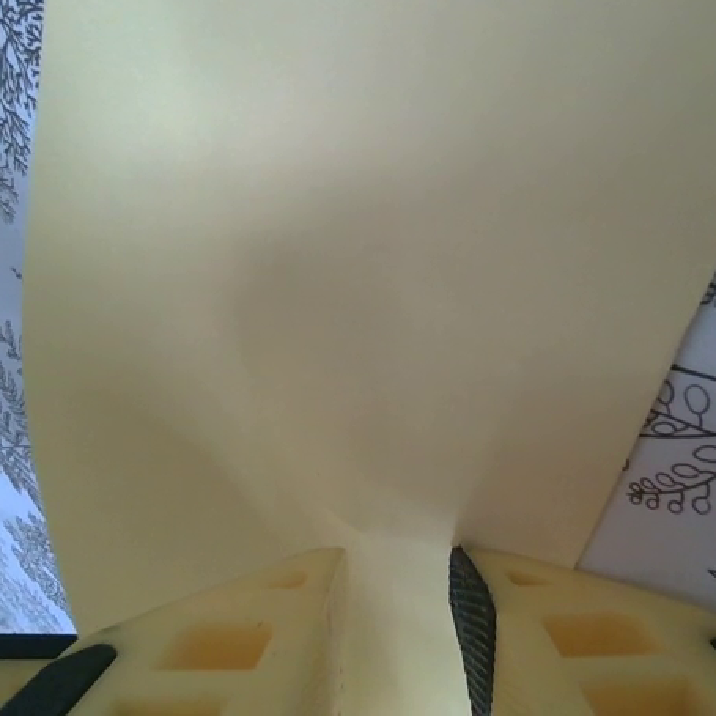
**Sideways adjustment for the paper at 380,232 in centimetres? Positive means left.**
+0.4

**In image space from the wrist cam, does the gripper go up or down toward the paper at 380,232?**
up

